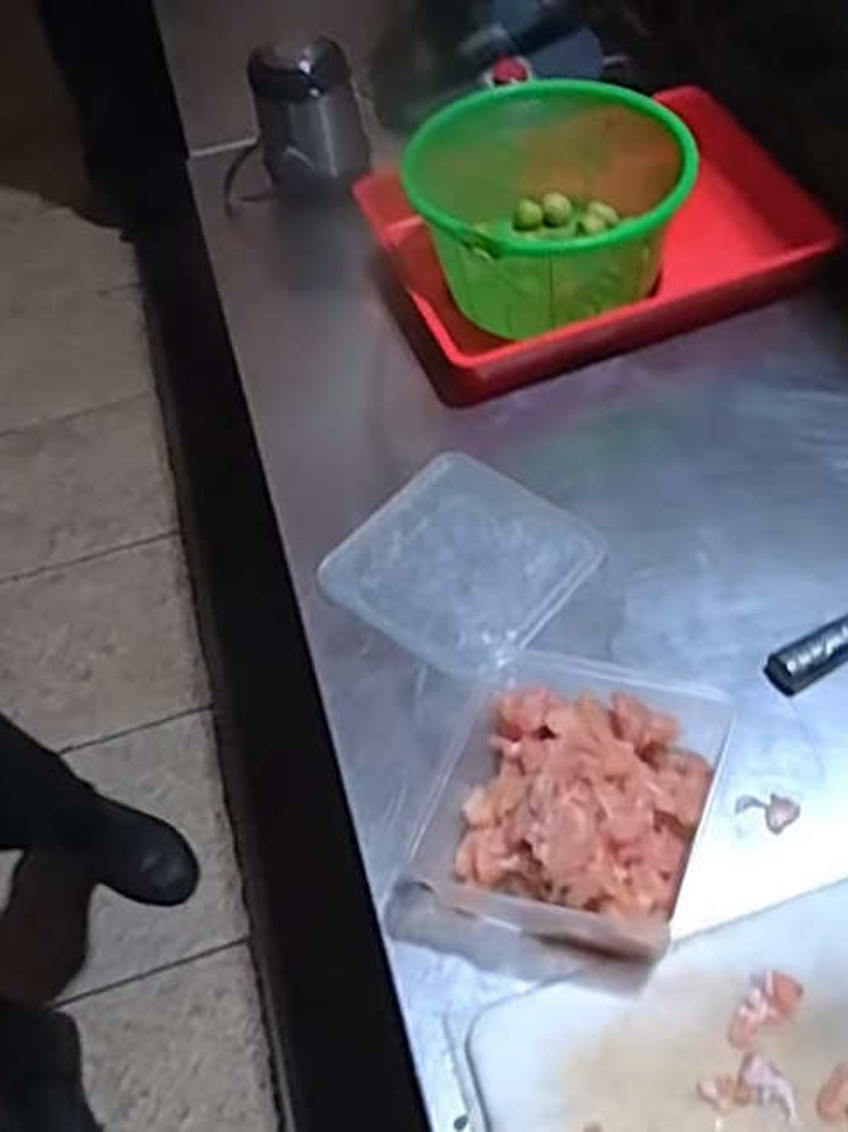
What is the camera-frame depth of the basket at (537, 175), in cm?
97.3
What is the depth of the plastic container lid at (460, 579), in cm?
82.0
